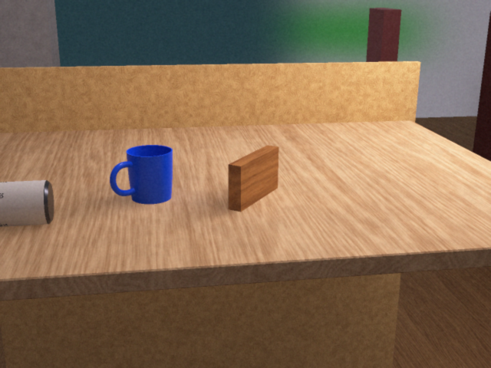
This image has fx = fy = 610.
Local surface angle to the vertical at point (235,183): 0 deg
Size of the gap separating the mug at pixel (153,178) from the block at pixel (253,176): 10 centimeters
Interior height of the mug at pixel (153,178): 8 centimeters
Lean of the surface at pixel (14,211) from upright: 0 deg
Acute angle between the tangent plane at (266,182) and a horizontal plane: 90 deg
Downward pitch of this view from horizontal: 18 deg
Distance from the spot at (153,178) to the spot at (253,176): 16 centimeters
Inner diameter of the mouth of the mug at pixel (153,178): 7 centimeters
